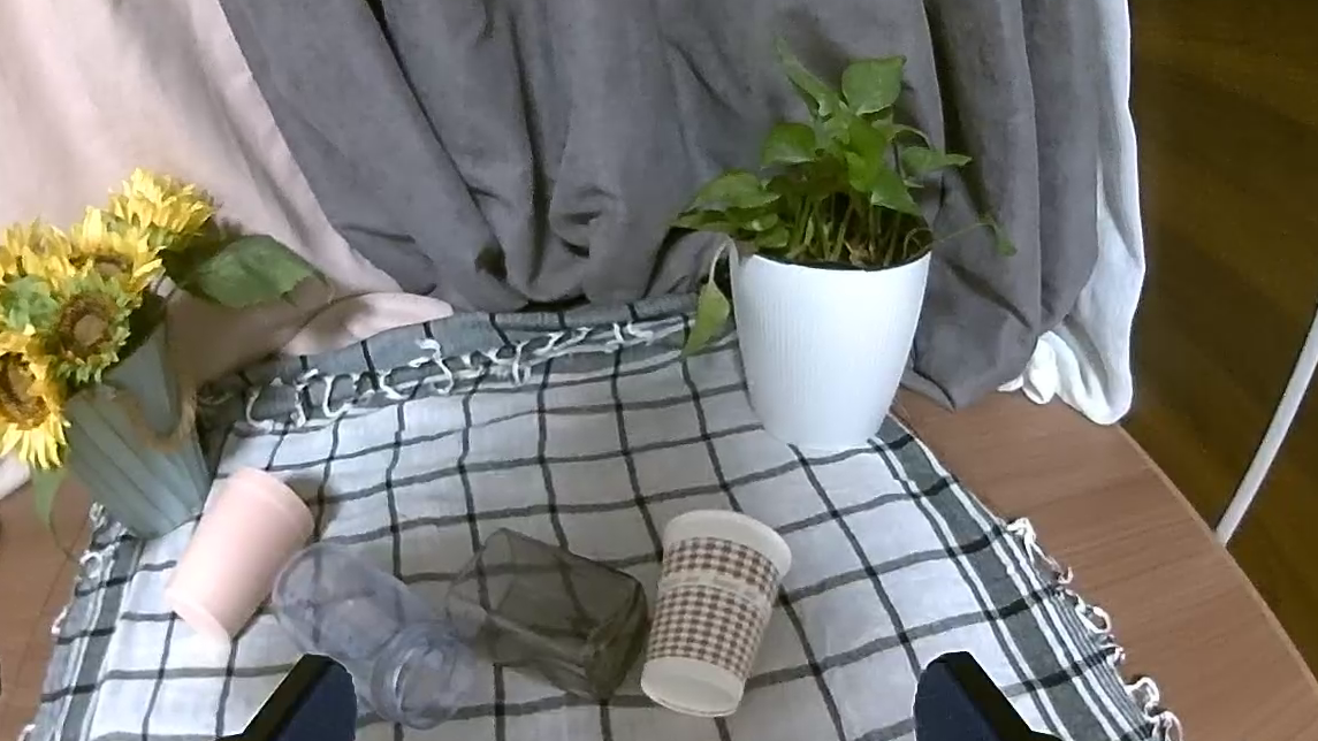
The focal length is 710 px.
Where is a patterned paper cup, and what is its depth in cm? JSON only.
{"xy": [723, 560], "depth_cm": 35.9}
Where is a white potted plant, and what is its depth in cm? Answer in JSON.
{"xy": [831, 243], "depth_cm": 45.3}
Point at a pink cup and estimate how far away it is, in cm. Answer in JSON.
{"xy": [250, 529], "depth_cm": 41.5}
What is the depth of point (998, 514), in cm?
45.0
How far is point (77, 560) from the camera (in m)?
0.49
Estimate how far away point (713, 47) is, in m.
0.50
